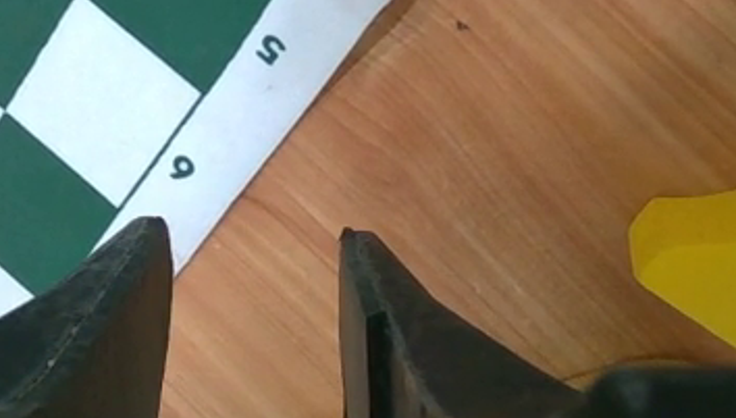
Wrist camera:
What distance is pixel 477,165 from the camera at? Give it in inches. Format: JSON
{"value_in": 7.3}
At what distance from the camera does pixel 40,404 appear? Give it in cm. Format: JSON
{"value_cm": 7.5}
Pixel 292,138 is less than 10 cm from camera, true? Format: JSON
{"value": false}
